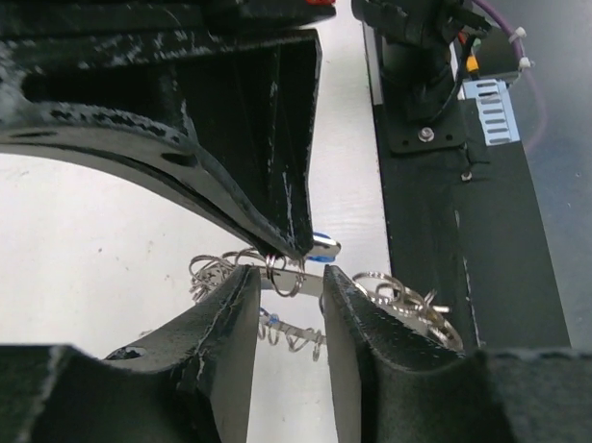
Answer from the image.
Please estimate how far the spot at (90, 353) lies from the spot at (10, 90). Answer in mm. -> 399 mm.
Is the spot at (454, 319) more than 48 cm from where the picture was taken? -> No.
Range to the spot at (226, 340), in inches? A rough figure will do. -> 3 in.
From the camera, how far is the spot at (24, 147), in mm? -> 81 mm.
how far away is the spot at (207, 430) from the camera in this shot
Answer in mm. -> 64 mm.
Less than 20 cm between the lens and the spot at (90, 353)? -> No.
